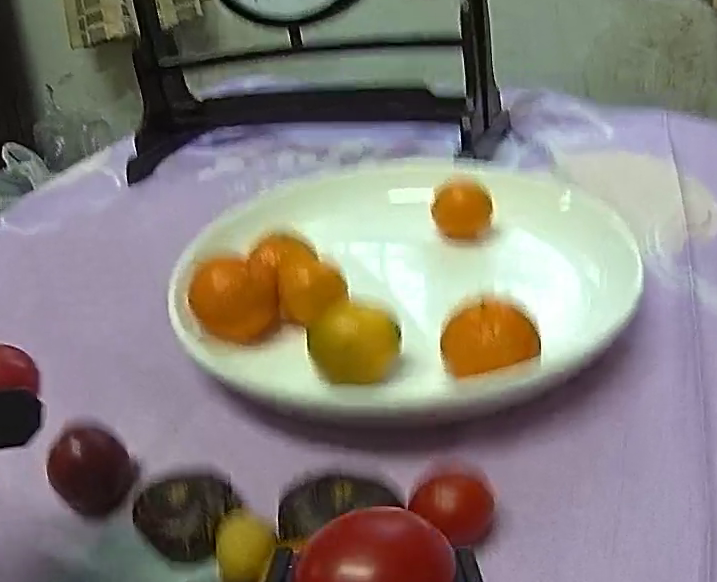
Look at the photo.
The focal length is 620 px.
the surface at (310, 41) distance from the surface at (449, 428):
16.2 in
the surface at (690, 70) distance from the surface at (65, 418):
42.3 in
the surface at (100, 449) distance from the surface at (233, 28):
47.6 in
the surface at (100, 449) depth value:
9.3 in
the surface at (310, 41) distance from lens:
21.1 in
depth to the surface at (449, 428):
10.2 in
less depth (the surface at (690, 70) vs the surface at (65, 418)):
the surface at (65, 418)
